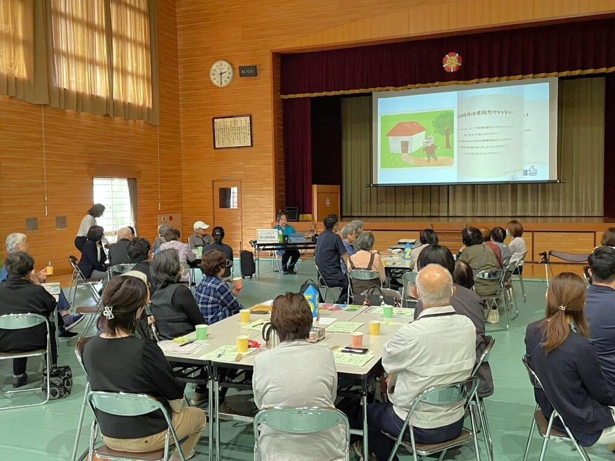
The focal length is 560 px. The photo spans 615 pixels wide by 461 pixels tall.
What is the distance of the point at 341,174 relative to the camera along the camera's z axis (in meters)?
16.2

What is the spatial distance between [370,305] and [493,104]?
919cm

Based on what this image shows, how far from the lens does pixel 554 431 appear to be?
271 cm

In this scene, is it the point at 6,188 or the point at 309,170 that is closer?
the point at 6,188

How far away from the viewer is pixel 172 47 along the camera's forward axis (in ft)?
46.1

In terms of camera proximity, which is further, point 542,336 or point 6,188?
point 6,188

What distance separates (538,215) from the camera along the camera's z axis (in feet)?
46.8

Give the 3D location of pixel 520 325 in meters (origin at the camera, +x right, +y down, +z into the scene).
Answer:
(2.44, 1.09, 6.37)

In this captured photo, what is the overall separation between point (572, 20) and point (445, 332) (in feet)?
35.0

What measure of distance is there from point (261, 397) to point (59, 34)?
10384mm

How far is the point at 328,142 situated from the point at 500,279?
10.5 metres

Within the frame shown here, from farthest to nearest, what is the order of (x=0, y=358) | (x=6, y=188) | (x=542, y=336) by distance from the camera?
(x=6, y=188) > (x=0, y=358) > (x=542, y=336)

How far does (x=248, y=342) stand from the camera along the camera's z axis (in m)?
3.21

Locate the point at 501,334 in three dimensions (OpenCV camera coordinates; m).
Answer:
(2.09, 1.12, 5.99)

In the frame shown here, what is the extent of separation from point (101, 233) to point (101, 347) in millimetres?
5069

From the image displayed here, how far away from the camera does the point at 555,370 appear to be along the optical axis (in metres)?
2.54

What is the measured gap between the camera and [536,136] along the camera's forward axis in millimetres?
12508

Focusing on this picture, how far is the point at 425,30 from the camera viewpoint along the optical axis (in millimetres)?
11750

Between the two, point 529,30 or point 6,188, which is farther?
point 529,30

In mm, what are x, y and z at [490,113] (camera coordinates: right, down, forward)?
(4179, -2669, 12719)

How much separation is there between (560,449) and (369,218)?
1211 cm

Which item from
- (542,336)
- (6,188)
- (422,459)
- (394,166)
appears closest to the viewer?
(542,336)

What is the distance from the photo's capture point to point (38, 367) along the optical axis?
508 cm
